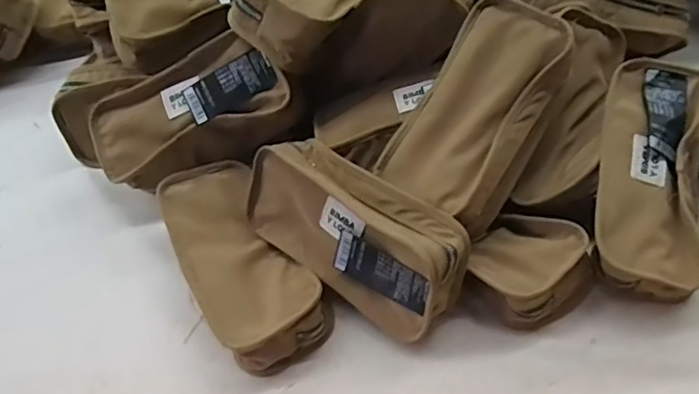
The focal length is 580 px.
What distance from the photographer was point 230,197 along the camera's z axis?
511 millimetres

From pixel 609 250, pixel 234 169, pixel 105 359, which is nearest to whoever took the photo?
pixel 609 250

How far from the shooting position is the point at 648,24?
1.838 feet

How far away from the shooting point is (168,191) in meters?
0.501

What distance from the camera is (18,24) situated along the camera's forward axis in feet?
2.244

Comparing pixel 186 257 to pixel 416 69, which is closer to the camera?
pixel 186 257

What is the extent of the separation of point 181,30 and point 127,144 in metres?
0.123

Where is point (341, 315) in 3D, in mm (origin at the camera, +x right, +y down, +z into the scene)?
(-6, 96, 466)

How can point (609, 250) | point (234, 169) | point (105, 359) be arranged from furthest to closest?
point (234, 169) → point (105, 359) → point (609, 250)

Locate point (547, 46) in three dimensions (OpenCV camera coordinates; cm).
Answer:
(15.4, -11.7, 44.8)

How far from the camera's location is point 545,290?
41.1 centimetres

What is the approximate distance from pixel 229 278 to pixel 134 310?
0.327 feet

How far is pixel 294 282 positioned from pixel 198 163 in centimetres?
15.5

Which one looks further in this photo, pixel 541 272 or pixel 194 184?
pixel 194 184

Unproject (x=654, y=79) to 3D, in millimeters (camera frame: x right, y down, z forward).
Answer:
(253, -97, 477)

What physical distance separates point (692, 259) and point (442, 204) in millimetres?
181

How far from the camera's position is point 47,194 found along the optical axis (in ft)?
1.914

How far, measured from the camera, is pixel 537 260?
430mm

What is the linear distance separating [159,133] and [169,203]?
7.1cm

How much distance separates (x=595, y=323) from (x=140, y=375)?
35.5 centimetres

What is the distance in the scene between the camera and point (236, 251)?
47.8 centimetres

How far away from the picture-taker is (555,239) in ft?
1.439

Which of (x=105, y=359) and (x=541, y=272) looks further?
(x=105, y=359)
